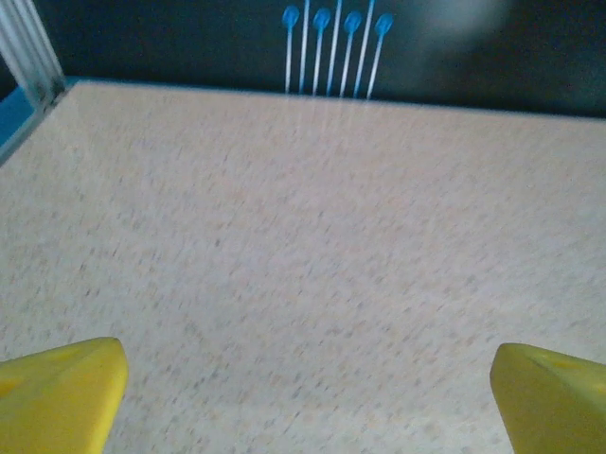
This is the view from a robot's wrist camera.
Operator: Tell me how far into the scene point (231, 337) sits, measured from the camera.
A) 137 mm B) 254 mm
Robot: B
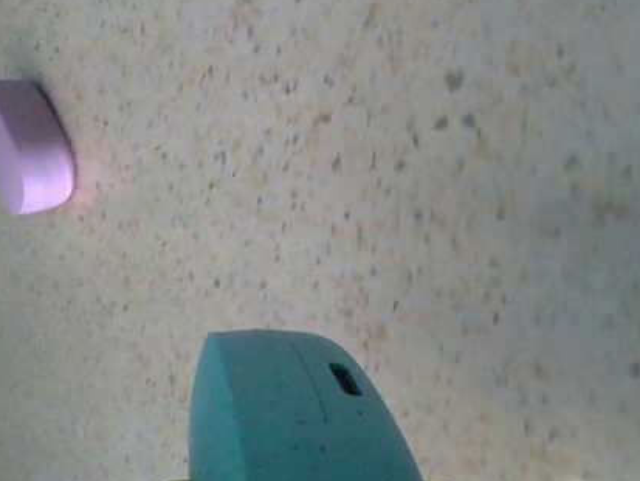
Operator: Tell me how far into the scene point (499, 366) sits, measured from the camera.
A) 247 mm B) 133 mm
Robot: B
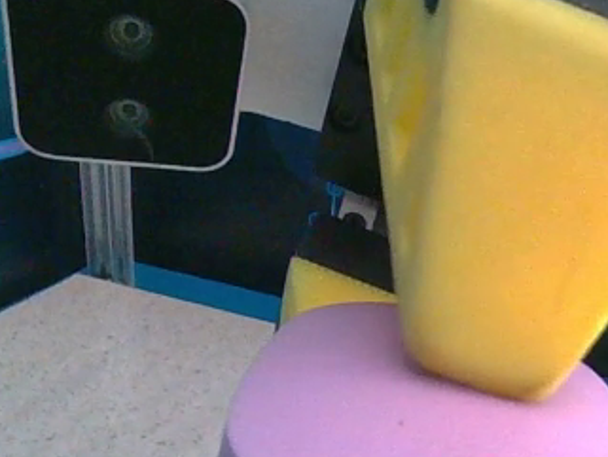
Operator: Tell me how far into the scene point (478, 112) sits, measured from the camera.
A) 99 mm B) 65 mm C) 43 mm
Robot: B
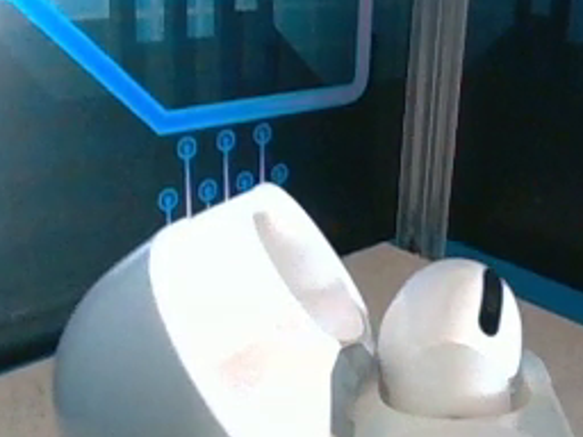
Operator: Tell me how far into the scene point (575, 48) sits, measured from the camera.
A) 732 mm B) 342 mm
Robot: A
